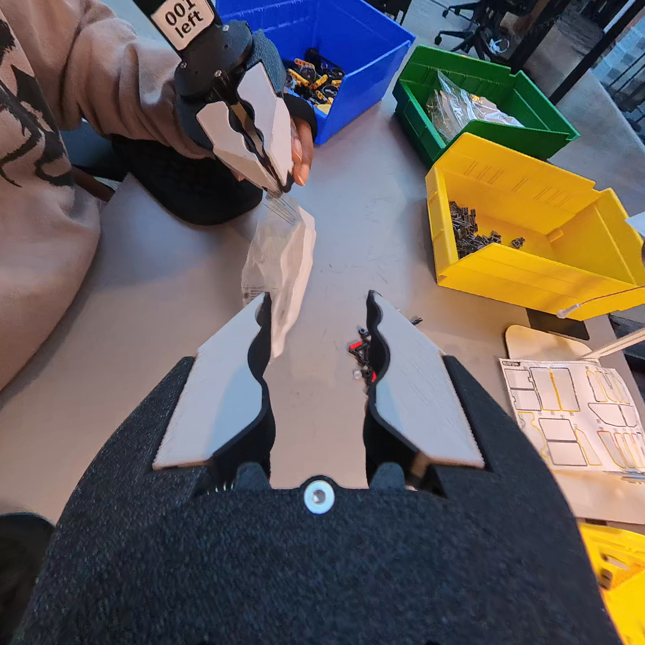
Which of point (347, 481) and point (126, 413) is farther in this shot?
point (347, 481)

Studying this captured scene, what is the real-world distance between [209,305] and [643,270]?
0.575 metres

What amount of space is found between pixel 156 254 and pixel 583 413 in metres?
0.538

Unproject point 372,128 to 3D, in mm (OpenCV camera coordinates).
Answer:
(95, -372, 520)

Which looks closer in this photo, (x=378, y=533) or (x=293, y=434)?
(x=378, y=533)

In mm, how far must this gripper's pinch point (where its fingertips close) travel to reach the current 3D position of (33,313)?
237

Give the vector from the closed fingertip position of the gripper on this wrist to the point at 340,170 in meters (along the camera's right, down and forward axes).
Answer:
(0.029, -0.232, 0.287)

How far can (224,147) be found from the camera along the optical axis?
192 millimetres

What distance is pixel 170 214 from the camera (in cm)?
31.9

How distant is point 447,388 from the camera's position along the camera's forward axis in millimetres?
80

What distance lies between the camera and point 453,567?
0.141 feet

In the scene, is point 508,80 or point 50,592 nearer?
point 50,592

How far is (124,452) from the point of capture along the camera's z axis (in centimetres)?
6.3

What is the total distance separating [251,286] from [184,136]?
208mm

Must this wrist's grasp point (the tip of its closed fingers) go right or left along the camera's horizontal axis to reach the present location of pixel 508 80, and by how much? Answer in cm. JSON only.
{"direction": "right", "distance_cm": 40.2}

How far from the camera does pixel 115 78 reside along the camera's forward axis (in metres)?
0.282

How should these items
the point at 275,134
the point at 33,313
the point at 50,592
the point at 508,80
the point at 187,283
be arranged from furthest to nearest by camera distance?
the point at 508,80 > the point at 187,283 > the point at 33,313 > the point at 275,134 > the point at 50,592

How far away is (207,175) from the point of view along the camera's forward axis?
33.2 centimetres

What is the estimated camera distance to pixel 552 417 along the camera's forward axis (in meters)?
0.329

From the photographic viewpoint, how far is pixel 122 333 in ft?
0.825

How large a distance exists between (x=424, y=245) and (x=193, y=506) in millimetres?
438

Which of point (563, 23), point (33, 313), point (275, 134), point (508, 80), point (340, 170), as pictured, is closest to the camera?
point (275, 134)

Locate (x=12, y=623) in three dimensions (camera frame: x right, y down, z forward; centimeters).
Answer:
(-17.7, 17.1, 15.4)

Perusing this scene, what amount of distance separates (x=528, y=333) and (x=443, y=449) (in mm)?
421

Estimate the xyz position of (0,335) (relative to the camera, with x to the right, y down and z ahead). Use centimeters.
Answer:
(-23.0, 0.9, 19.4)

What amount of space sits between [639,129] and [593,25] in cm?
277.2

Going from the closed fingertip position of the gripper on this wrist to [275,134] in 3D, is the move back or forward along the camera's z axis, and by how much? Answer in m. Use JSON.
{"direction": "forward", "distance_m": 0.028}
